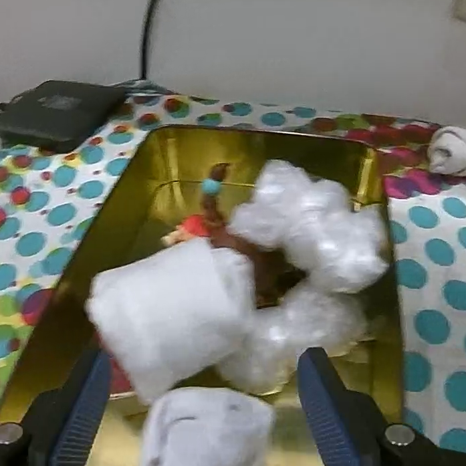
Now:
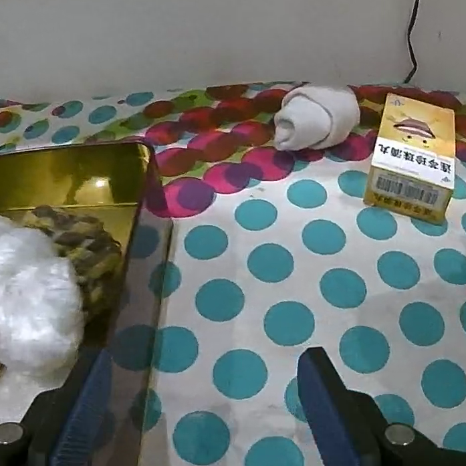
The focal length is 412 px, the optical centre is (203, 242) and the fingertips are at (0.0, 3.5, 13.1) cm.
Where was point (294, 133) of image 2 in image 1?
[448, 160]
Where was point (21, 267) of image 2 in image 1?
[333, 209]
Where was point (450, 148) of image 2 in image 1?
out of view
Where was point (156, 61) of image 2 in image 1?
[321, 83]
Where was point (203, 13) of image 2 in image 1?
[370, 52]
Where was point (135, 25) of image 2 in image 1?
[311, 49]
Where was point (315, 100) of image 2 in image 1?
[462, 138]
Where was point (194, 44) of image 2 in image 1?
[356, 75]
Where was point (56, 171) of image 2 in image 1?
[256, 155]
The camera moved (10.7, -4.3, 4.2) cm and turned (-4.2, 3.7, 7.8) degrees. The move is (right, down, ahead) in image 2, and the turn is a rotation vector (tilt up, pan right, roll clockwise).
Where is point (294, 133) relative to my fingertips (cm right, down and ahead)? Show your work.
Same point in image 1: (448, 160)
Lens distortion: too large to triangulate
Estimated depth ≈ 23.7 cm
Right of the camera ≈ 5.5 cm
Down from the camera ≈ -6.5 cm
From the fingertips = (right, down, depth) - fingertips = (5.5, -6.5, 23.7) - (0.0, 3.5, 13.1) = (5.5, -10.0, 10.6) cm
Between the fingers? no
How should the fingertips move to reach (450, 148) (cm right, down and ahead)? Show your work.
Same point in image 1: out of view, so can't triangulate
Estimated depth ≈ 21.0 cm
Right of the camera ≈ 14.8 cm
Down from the camera ≈ -5.6 cm
From the fingertips = (right, down, depth) - fingertips = (14.8, -5.6, 21.0) - (0.0, 3.5, 13.1) = (14.8, -9.1, 7.9) cm
Between the fingers? no
